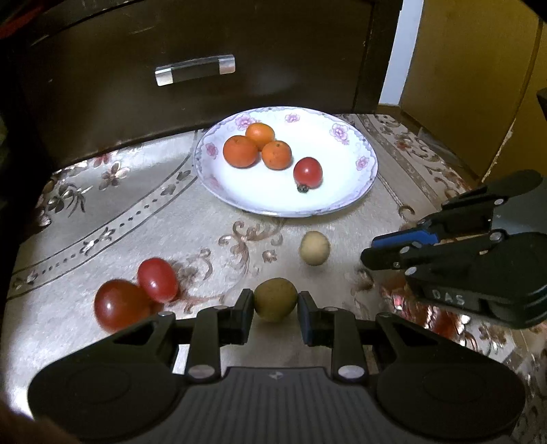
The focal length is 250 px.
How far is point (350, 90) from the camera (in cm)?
31.2
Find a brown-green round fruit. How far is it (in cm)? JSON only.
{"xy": [275, 297], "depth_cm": 13.9}
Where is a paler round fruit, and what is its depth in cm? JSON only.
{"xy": [314, 252], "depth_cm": 17.2}
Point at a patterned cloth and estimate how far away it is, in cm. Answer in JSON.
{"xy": [136, 211], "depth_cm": 22.4}
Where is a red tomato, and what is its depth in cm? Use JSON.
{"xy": [308, 171], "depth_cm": 22.2}
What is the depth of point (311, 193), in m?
0.236
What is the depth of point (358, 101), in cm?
32.8
